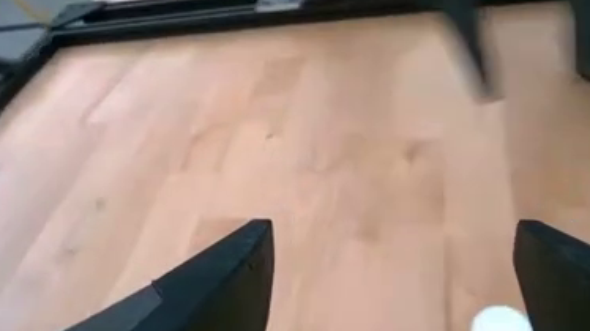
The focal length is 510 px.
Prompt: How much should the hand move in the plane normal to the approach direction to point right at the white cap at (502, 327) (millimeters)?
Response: Right by 60 mm; down by 96 mm.

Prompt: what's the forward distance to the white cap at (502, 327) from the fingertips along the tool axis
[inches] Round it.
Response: About 4 in.

